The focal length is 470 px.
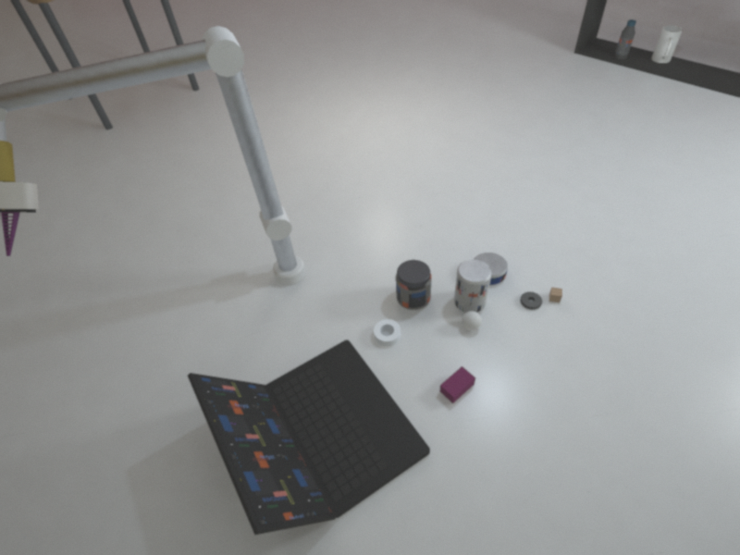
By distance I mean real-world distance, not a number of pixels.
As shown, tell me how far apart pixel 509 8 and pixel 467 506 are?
2.327m

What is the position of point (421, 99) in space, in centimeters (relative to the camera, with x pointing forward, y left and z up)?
(175.7, -19.3, 66.9)

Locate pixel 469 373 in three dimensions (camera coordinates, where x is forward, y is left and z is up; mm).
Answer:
(947, -201, -194)

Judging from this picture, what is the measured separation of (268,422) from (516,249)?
2.433ft

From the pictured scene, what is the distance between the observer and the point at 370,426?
0.902 m

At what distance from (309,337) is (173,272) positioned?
442mm

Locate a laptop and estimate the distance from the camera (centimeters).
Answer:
(308, 438), 89.3 centimeters

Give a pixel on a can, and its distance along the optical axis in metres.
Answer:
[472,286], 1.005 metres

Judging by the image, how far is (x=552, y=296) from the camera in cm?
107.4

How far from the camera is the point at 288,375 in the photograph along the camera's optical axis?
3.248 feet

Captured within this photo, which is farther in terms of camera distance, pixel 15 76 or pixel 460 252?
pixel 15 76

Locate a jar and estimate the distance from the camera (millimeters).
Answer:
[413, 284], 1027 millimeters

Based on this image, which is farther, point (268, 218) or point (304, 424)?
point (268, 218)

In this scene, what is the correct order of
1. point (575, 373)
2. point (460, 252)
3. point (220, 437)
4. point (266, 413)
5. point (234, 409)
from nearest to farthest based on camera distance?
point (220, 437) < point (234, 409) < point (266, 413) < point (575, 373) < point (460, 252)

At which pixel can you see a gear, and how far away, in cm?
[529,303], 107.5 cm

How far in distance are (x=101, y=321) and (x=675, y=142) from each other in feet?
5.675

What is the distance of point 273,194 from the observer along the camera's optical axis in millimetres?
992

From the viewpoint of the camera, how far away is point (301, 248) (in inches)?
49.71

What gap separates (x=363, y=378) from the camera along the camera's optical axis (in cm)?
97.2

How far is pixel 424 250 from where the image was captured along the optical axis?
1227mm

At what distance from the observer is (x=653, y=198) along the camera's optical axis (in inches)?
51.26
